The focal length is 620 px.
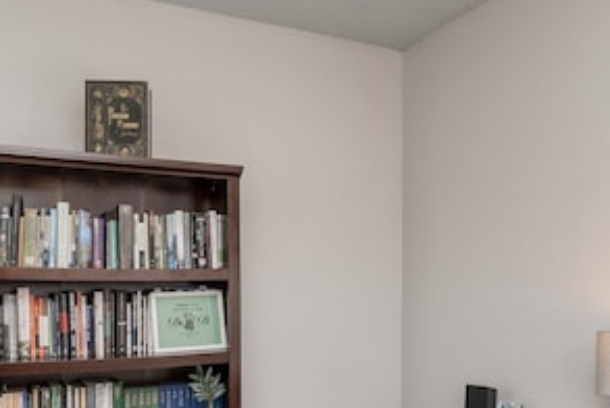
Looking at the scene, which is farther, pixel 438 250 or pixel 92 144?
pixel 438 250

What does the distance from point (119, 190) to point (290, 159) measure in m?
0.80

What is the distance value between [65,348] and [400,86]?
2.02m

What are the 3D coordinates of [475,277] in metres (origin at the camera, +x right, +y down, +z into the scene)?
(0.72, 0.32, 2.65)

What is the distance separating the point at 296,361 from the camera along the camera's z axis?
2.79 metres

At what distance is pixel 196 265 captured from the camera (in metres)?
2.40

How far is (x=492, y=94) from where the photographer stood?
2.66m

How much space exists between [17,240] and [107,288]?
0.38 metres

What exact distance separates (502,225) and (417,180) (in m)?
0.60

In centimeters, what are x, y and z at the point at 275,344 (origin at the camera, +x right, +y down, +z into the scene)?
(-13, 64, 275)

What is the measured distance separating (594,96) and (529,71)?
12.9 inches

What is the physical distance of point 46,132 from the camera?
244cm

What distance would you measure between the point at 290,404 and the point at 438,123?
1454mm

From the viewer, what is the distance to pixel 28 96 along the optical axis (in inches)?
95.7

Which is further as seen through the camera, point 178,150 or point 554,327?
point 178,150

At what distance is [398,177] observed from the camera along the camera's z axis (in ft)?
10.3

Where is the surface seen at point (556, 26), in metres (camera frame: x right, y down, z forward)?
(0.91, -0.63, 2.39)

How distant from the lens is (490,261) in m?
2.59

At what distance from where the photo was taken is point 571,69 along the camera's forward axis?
7.60 ft

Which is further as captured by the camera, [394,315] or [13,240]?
[394,315]

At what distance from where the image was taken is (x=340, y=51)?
309cm
